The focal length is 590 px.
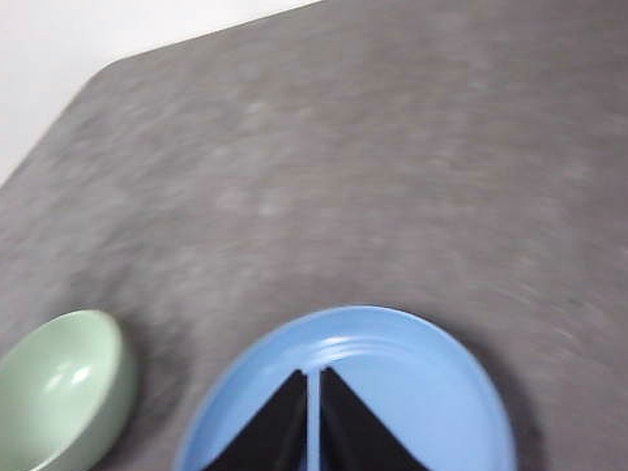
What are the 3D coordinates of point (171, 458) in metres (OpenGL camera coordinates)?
(-0.096, -0.151, -0.395)

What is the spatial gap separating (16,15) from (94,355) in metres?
0.66

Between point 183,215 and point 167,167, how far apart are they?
10.3 centimetres

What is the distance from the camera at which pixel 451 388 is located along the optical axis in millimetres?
332

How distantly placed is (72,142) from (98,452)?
1.825 feet

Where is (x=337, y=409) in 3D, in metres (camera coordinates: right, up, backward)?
(0.004, -0.030, -0.101)

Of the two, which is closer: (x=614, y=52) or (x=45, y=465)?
(x=45, y=465)

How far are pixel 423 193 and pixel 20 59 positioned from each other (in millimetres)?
779

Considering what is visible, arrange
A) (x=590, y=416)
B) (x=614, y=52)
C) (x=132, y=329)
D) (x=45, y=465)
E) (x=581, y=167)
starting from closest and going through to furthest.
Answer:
(x=590, y=416) → (x=45, y=465) → (x=581, y=167) → (x=614, y=52) → (x=132, y=329)

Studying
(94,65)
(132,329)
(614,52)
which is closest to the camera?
(614,52)

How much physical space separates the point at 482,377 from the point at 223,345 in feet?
0.68

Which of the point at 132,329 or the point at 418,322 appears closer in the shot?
the point at 418,322

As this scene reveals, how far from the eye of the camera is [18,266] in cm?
67.1

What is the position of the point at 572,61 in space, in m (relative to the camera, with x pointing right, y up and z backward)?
(0.203, 0.136, -0.468)

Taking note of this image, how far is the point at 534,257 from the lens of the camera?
368 mm

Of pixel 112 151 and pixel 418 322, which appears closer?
pixel 418 322

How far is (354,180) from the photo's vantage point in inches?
19.53

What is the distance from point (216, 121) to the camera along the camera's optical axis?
0.68m

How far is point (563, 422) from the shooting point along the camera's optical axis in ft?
0.98

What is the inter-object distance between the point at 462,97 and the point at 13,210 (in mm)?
597

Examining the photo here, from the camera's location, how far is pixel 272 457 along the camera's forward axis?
0.280 ft

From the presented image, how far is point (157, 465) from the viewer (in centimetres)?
39.8

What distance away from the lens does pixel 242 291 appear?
0.47 metres
